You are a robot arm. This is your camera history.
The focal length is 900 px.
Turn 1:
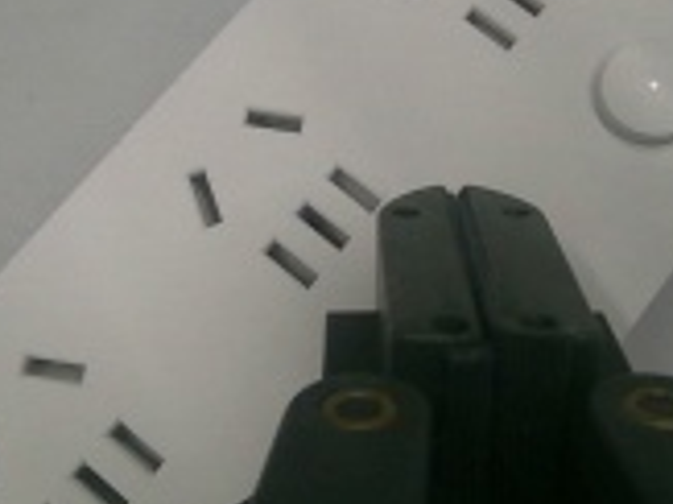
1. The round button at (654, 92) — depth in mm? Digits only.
119
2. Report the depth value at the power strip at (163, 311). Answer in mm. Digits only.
116
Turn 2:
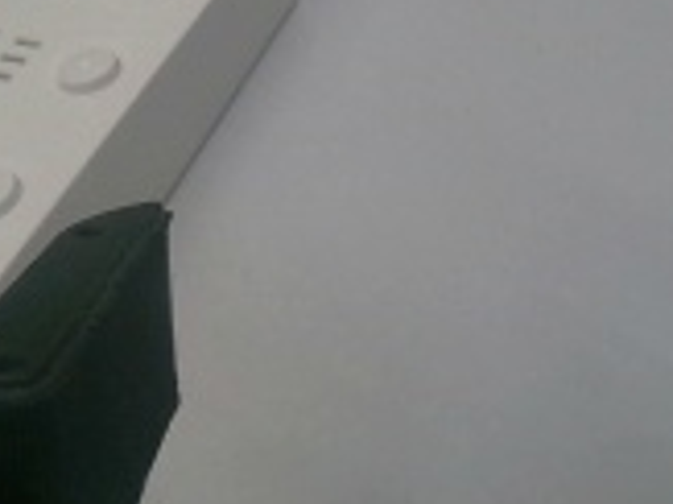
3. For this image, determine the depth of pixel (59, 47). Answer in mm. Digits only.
222
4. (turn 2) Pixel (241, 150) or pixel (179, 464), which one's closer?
pixel (179, 464)
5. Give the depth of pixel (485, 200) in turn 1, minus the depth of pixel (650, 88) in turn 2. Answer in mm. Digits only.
-137
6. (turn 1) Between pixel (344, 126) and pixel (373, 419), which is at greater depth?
pixel (344, 126)
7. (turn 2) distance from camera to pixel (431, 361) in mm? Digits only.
189
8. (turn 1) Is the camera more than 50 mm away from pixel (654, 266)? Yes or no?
yes
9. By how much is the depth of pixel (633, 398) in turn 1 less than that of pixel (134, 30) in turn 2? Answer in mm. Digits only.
152
